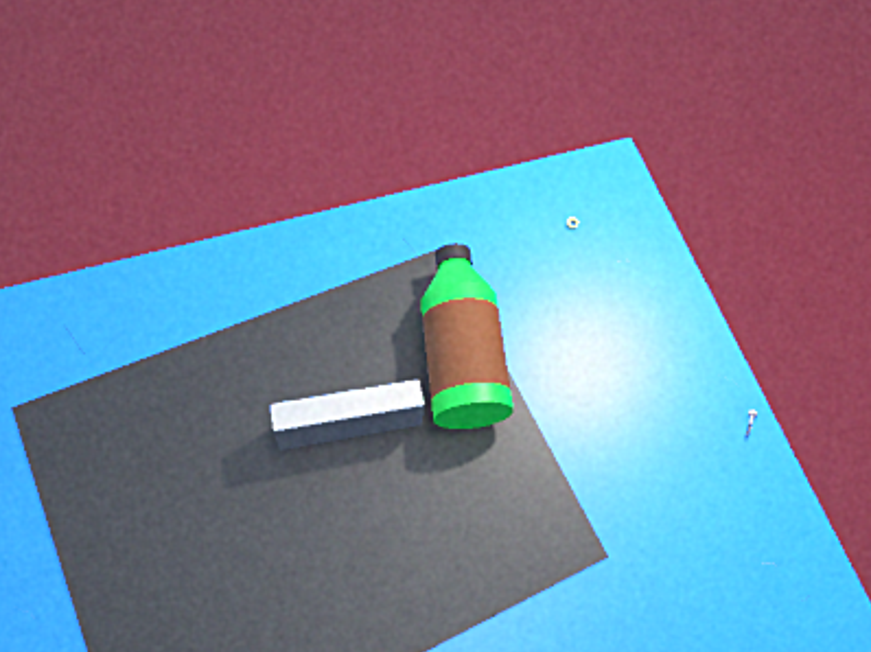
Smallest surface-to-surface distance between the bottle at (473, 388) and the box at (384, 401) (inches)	0.3
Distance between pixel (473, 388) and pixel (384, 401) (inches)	2.6
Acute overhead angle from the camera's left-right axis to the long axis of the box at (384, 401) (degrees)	11
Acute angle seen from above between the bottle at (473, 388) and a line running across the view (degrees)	84
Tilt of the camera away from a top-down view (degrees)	25
